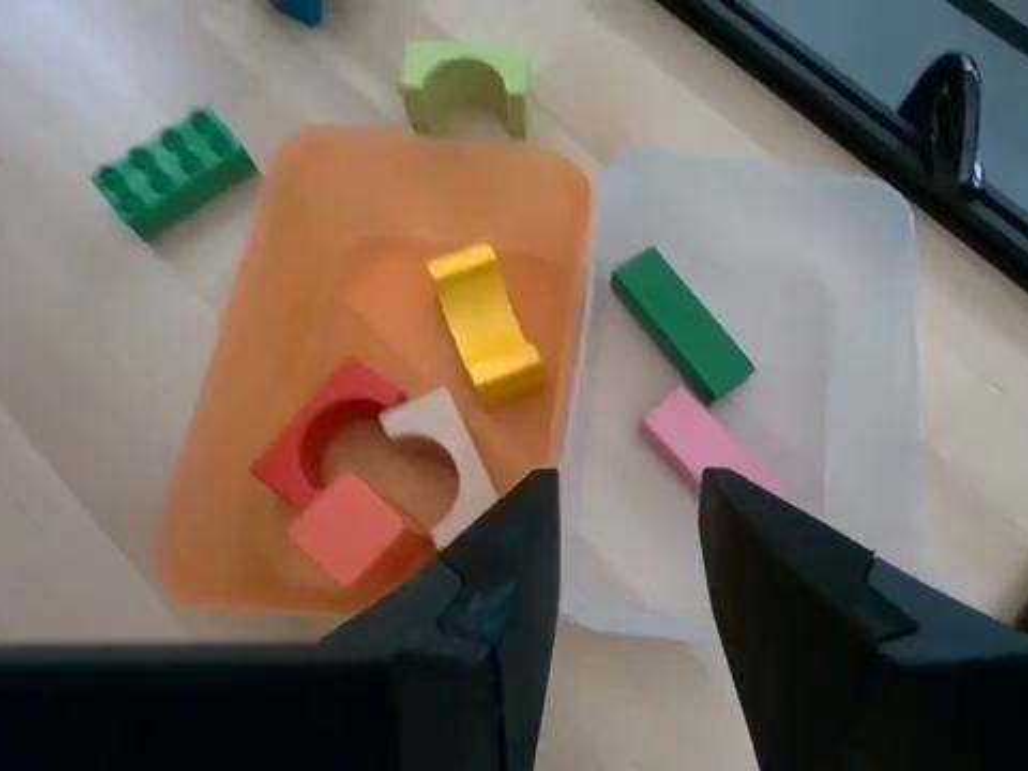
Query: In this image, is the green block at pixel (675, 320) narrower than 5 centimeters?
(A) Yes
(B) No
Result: A
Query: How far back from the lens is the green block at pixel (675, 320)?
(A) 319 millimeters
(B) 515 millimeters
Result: A
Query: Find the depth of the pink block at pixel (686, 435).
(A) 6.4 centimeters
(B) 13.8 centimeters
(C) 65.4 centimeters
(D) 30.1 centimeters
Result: D
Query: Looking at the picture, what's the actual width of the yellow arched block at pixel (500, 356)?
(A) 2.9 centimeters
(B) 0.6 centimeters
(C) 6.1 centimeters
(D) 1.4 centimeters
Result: A
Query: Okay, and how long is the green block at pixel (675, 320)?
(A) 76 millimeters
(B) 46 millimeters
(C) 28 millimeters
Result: A
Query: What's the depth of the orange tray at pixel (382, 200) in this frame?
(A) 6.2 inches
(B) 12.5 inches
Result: B
